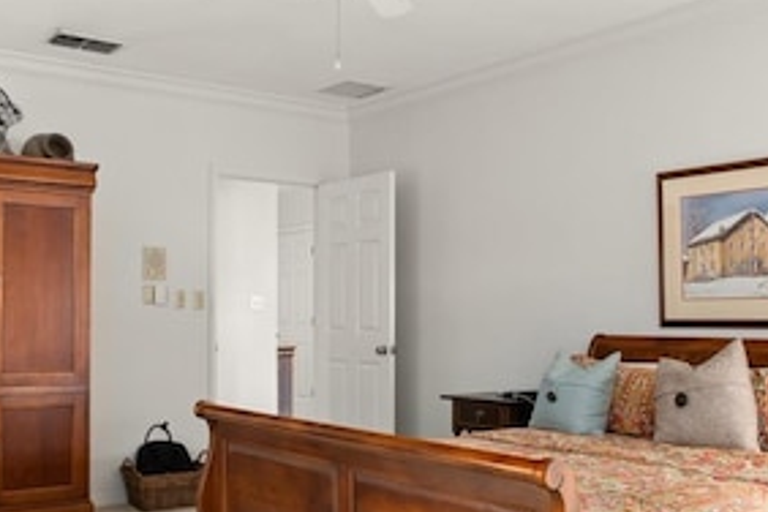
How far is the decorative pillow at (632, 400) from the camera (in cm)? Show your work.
Edge pixels: (636, 362), (629, 436)
True span ≈ 32.8 cm
Apparent span = √((636 - 629)² + (436 - 362)²) = 74 px
Focal length ≈ 960 px
Distance from the camera = focal length · true span / apparent span = 960 · 32.8 / 74 = 425.5 cm
